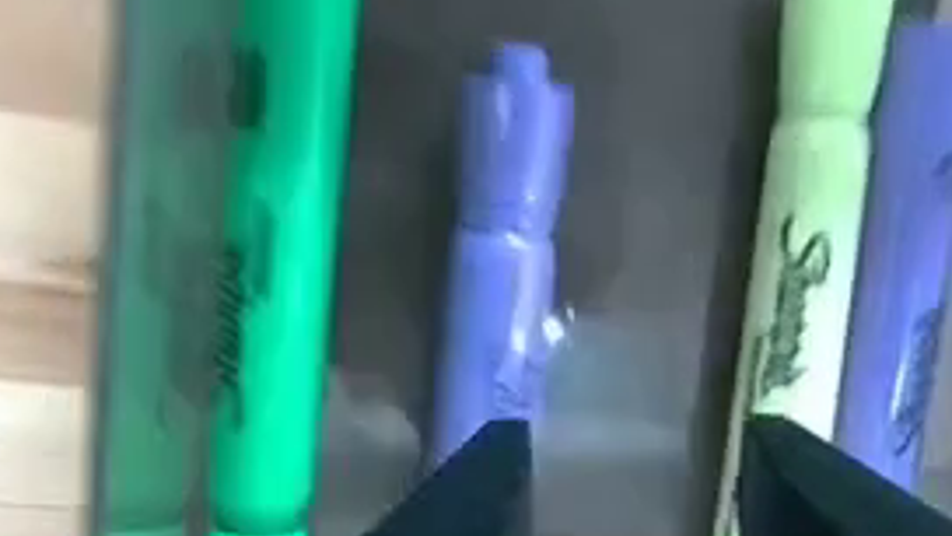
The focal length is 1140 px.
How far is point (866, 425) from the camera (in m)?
0.200
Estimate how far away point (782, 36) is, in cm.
19.8
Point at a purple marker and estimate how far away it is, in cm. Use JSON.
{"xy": [502, 268], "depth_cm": 18.8}
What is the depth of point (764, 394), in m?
0.199
